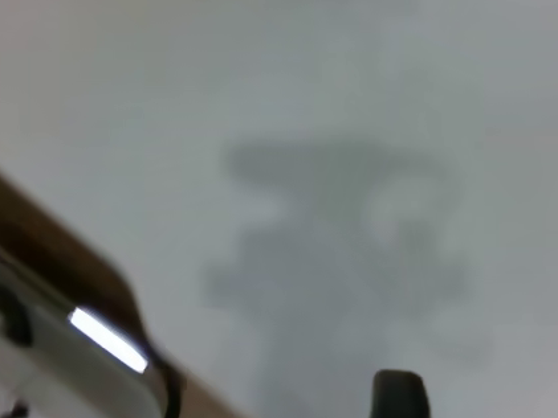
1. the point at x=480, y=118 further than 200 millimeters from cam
yes
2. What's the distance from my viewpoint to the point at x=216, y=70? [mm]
About 517 millimeters.
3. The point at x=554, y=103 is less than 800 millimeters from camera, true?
yes
